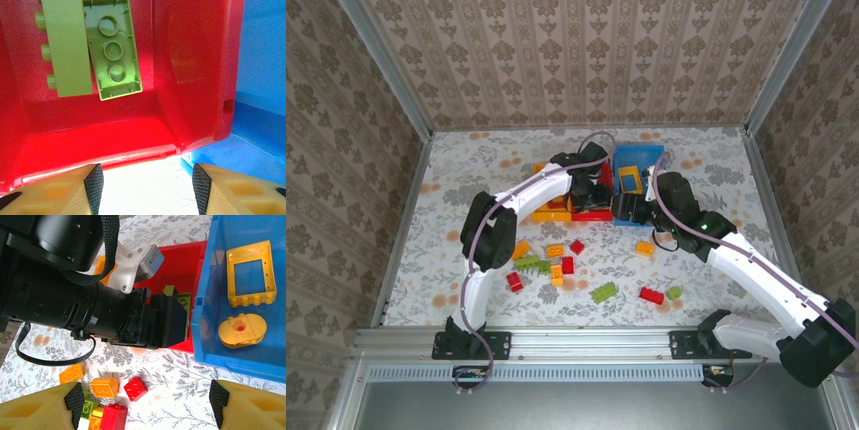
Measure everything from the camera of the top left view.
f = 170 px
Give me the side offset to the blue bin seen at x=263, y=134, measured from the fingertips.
Right 6 cm
